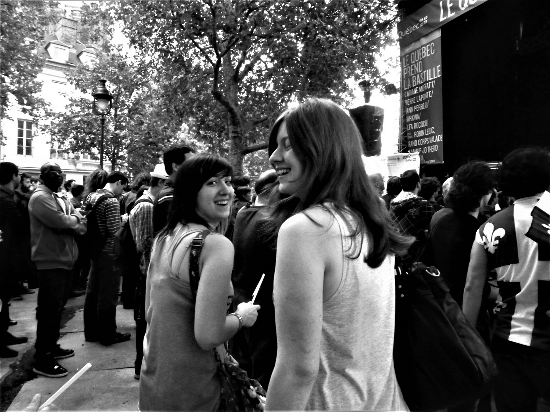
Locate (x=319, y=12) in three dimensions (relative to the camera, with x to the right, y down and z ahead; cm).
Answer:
(99, -436, 909)

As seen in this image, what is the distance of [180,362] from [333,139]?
3.55 feet

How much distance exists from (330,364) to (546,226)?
5.44 feet

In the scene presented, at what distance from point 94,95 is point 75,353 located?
28.4 ft

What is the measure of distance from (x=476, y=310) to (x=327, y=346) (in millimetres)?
1935

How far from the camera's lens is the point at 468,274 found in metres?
2.59

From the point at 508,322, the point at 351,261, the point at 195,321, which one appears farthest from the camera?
the point at 508,322

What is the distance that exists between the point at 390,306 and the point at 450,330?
0.28 metres

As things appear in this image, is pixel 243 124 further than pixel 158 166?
Yes

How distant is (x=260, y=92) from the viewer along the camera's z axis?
13.1 metres

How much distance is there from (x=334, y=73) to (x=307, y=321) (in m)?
9.71

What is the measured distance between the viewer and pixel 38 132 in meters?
22.1

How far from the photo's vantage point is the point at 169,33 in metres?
10.1

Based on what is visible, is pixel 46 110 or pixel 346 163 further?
pixel 46 110

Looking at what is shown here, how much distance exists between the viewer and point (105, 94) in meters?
11.2

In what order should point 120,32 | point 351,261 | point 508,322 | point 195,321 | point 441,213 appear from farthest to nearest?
1. point 120,32
2. point 441,213
3. point 508,322
4. point 195,321
5. point 351,261

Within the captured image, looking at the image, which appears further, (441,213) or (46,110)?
(46,110)

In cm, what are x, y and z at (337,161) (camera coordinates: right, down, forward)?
(18, -13, 119)

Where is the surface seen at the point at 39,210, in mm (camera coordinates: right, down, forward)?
(-2423, 49, 4148)

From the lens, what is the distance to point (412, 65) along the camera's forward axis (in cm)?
681

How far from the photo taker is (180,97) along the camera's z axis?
12.5m

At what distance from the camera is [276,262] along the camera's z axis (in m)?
1.08

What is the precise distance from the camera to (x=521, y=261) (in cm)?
223
